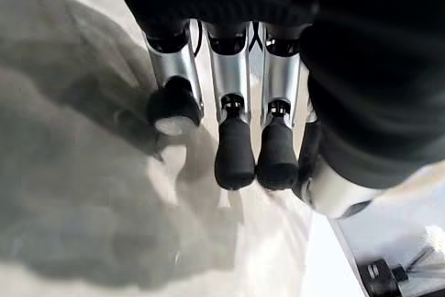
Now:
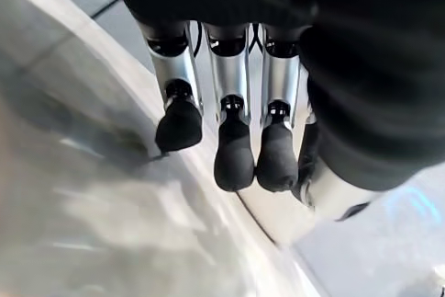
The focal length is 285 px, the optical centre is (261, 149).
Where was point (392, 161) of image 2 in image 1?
on the gripper
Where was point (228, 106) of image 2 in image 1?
on the gripper
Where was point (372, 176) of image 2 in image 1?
on the gripper
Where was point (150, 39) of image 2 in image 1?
on the gripper
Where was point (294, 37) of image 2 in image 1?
on the gripper
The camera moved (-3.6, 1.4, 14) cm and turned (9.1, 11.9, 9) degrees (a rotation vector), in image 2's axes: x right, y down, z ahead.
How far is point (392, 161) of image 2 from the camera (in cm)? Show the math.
Match in image 1: it moves with the camera, so can't triangulate
Depth ≈ 7.6 cm
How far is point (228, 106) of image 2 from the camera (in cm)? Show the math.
Match in image 1: it moves with the camera, so can't triangulate
Depth ≈ 14.9 cm
